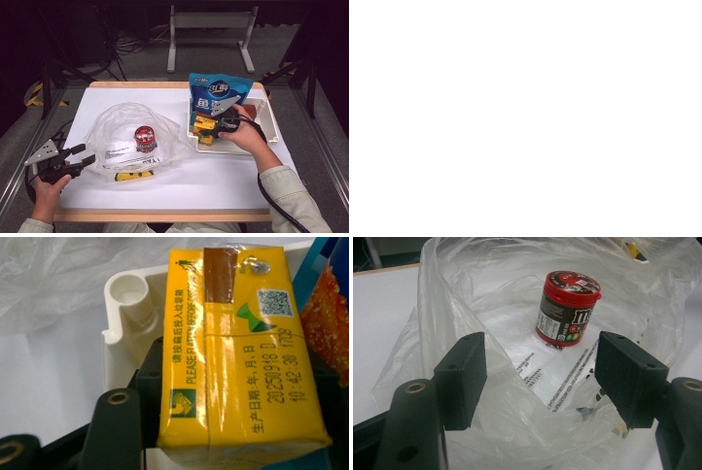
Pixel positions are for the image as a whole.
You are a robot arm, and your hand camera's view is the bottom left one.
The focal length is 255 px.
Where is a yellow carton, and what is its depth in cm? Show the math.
Location: (243, 358)
Edge pixels: (161, 363), (308, 355)
Apparent span = sqrt((308 - 161)**2 + (363 - 355)**2) = 147 px
Actual span ~ 4.2 cm
Depth = focal length * actual span / apparent span = 255 * 4.2 / 147 = 7.3 cm
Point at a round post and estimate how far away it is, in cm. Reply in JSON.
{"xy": [129, 297], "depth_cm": 11.4}
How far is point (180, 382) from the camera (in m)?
0.07
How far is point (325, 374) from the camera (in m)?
0.07
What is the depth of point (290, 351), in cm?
7.3
